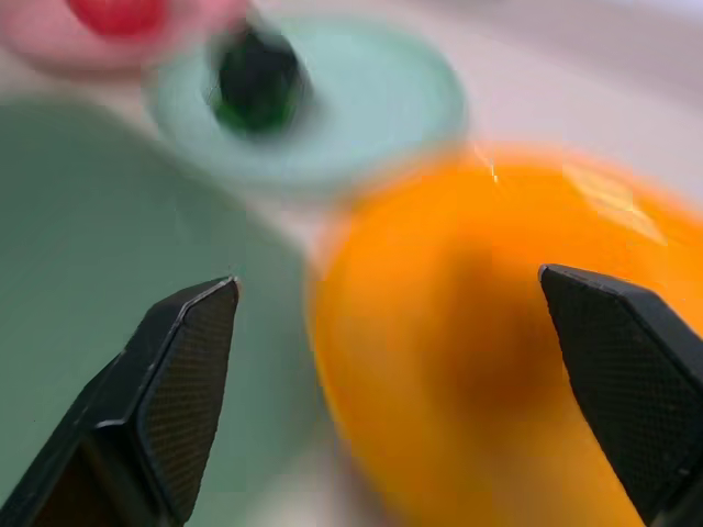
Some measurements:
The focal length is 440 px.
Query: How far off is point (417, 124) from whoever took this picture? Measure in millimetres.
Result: 274 millimetres
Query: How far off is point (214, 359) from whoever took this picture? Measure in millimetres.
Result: 84 millimetres
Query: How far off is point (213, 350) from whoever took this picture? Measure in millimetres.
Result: 83 millimetres
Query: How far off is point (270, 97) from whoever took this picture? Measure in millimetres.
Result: 252 millimetres
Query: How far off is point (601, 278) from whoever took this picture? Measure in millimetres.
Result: 87 millimetres
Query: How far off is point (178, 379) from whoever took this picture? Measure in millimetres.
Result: 67 millimetres
